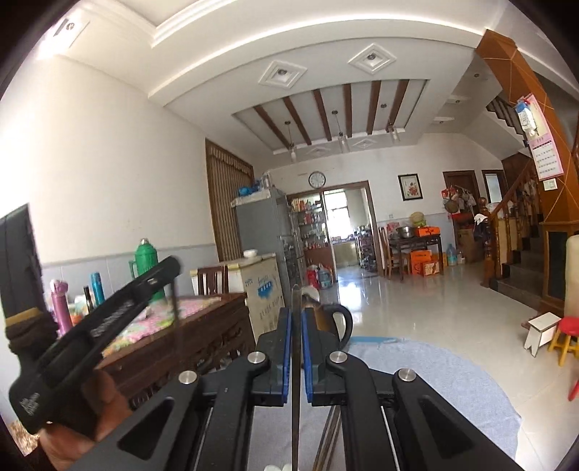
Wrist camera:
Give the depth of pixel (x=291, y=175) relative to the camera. Pixel (x=291, y=175) sits about 4660 millimeters away.
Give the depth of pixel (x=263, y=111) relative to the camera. Pixel (x=263, y=111) sits about 2504 millimeters away.
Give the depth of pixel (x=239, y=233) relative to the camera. Pixel (x=239, y=233) sits about 3160 millimeters away.
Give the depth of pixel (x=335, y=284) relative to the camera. Pixel (x=335, y=284) sits about 4395 millimeters away.
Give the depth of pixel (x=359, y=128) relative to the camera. Pixel (x=359, y=128) sits about 3393 millimeters away.
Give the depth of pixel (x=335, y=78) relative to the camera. Pixel (x=335, y=78) sits about 1857 millimeters away.
